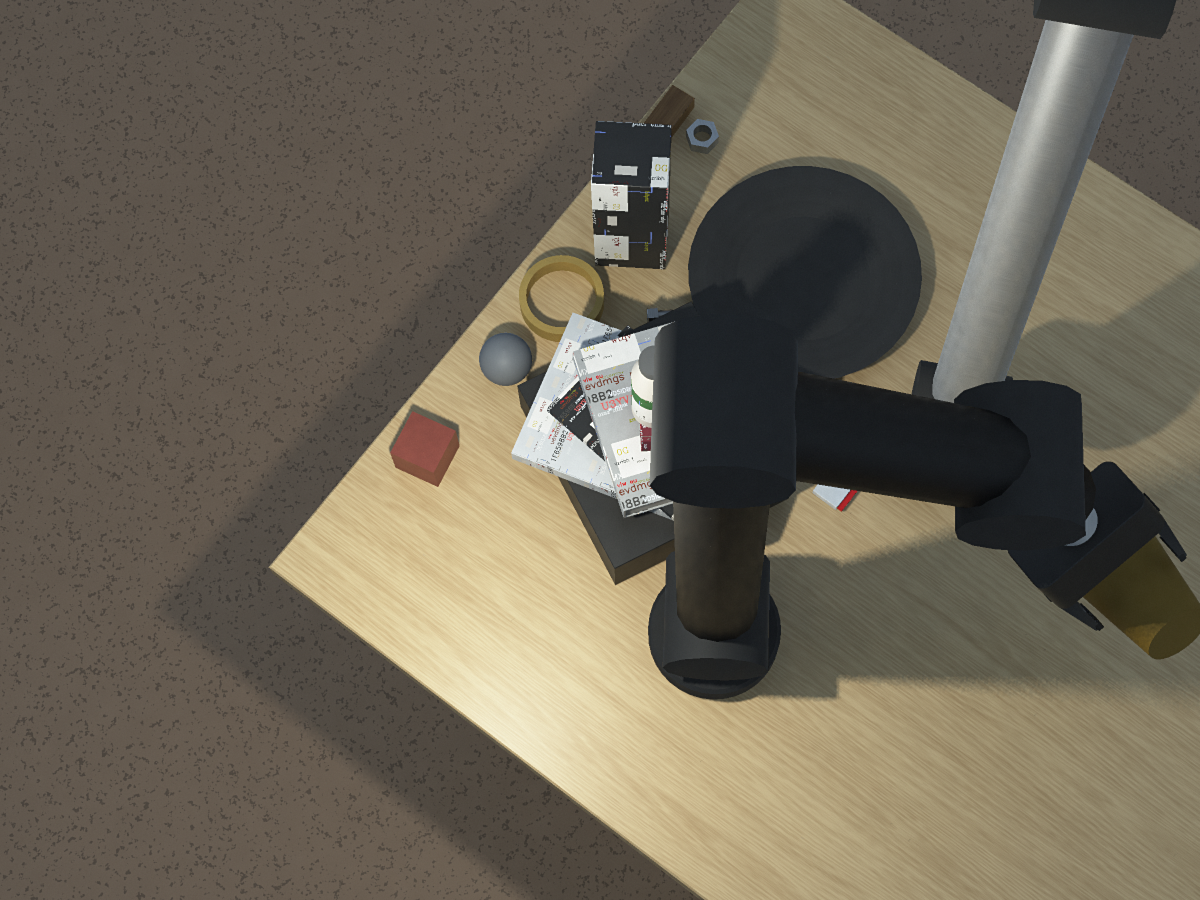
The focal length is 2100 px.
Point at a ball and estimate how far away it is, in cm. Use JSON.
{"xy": [505, 359], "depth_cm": 221.0}
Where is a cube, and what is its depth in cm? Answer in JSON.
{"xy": [425, 449], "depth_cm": 218.5}
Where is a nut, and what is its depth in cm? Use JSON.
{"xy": [706, 128], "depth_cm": 233.9}
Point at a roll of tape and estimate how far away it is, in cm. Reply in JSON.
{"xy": [552, 267], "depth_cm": 228.8}
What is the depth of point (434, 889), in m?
2.88
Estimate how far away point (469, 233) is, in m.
3.18
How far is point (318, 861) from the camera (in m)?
2.90
